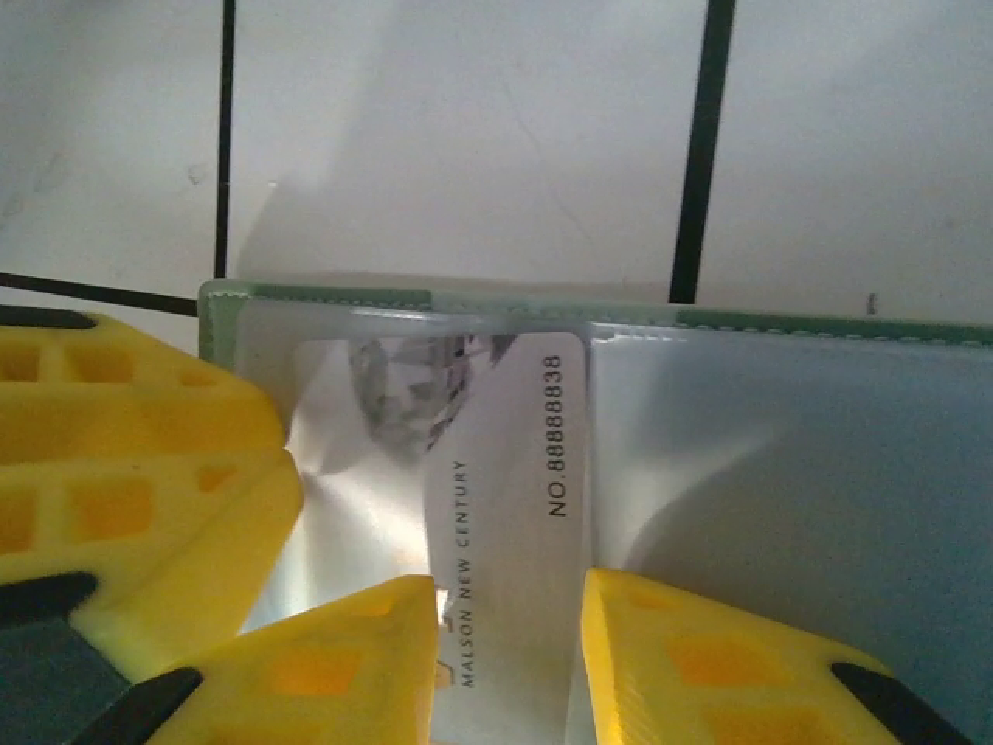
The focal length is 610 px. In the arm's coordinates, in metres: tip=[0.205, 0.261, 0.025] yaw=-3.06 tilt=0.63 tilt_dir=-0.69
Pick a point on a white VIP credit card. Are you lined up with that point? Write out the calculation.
White VIP credit card: at (477, 418)
Spot straight below the gripper: (522, 594)
Gap right in the image: about -0.007 m
Gap up in the image: about 0.028 m
Image right, in the arm's axes = (cos(yaw), sin(yaw)) = (cos(-3.06), sin(-3.06)) = (-0.997, -0.082)
Image up, in the arm's axes = (-sin(yaw), cos(yaw)) = (0.082, -0.997)
Move = gap right * image right + gap up * image up = -0.007 * (-0.997, -0.082) + 0.028 * (0.082, -0.997) = (0.009, -0.027) m
New position = tip + move = (0.205, 0.261) + (0.009, -0.027) = (0.214, 0.234) m
Distance to move = sqrt(0.009^2 + (-0.027)^2) = 0.028 m
Lined up (within 0.02 m)? 0.028 >= 0.02, so no
